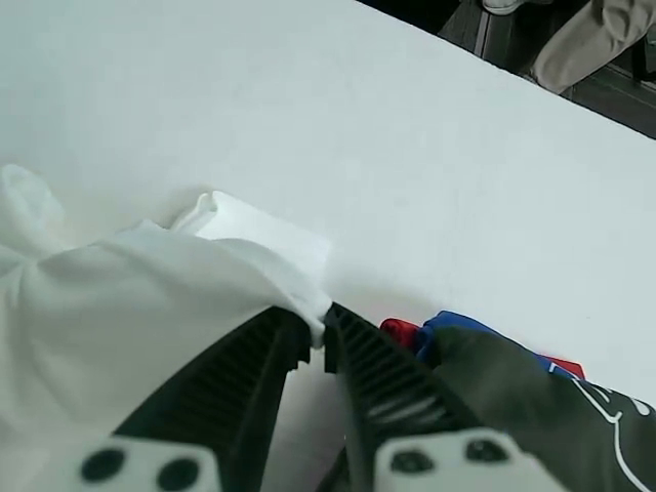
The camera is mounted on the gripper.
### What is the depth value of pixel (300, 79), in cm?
roughly 30.8 cm

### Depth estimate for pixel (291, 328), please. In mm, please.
roughly 126 mm

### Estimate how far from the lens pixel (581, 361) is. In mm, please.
roughly 295 mm

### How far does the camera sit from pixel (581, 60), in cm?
roughly 108.7 cm

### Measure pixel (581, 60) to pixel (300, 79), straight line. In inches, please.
roughly 40.7 in

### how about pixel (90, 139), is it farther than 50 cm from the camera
no

